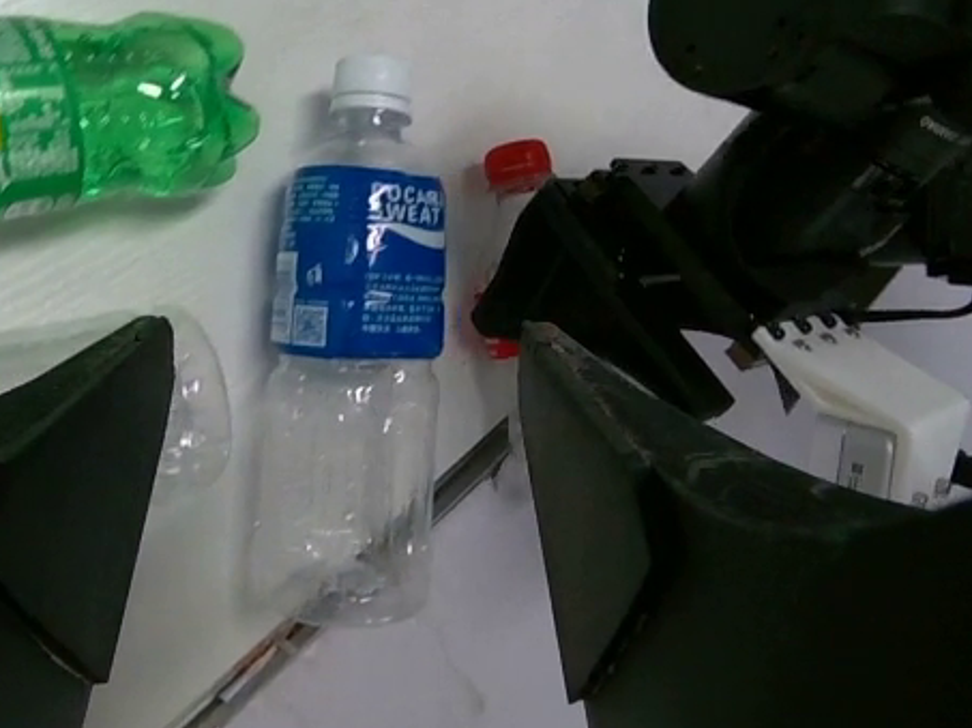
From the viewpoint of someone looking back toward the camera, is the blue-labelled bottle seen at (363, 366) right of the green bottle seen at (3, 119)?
no

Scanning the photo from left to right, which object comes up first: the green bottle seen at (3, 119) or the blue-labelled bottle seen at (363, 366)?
the green bottle

